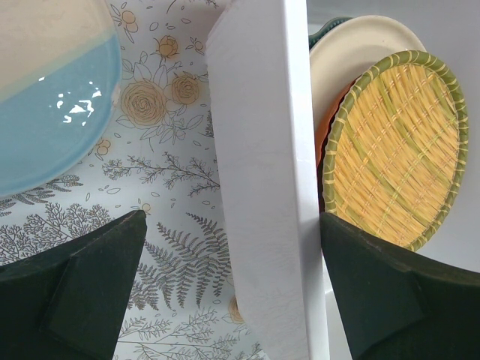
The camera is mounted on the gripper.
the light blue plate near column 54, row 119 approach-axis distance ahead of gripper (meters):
0.102
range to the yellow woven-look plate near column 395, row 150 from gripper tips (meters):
0.184
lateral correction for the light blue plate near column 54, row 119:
left
